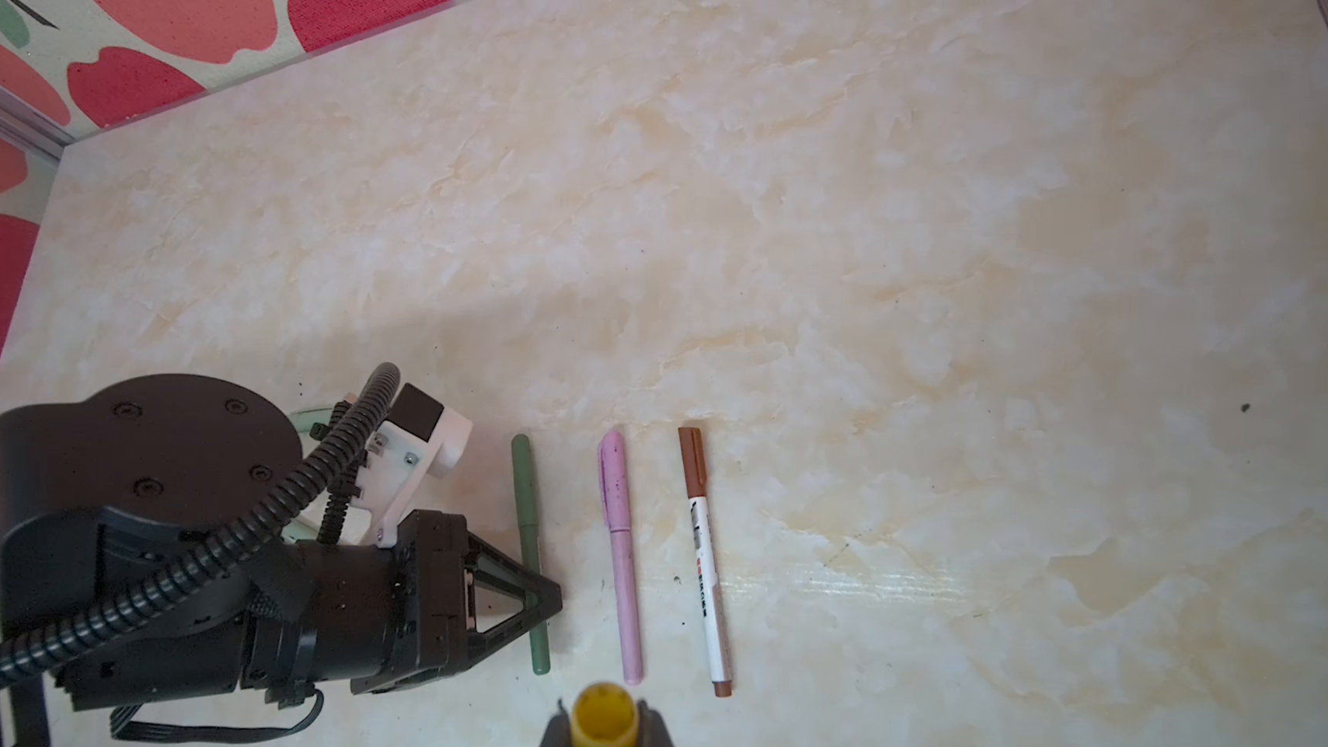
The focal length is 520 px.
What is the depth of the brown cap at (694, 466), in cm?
28.6
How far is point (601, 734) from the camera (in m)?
0.083
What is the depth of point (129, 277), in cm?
54.3
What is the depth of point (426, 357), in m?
0.398
